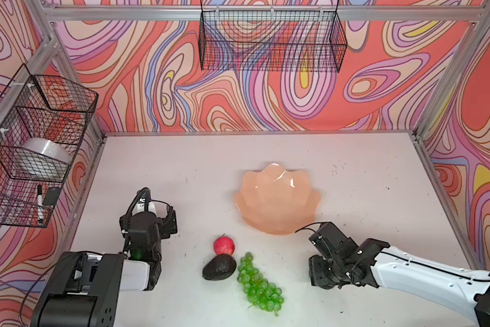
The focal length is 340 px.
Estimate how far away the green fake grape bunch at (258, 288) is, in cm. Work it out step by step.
Edges: (237, 268), (278, 309)
Actual size ~ 14.3 cm
Size in the image = sqrt((278 - 237)**2 + (309 - 268)**2) = 58 px
Depth = focal length * actual size / size in the image = 340 * 14.3 / 58 = 83.8 cm
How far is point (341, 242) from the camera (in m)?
0.70
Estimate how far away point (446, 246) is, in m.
0.98
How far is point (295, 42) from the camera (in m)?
1.02
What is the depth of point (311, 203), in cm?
101.5
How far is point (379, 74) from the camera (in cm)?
110.7
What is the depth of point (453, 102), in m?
1.10
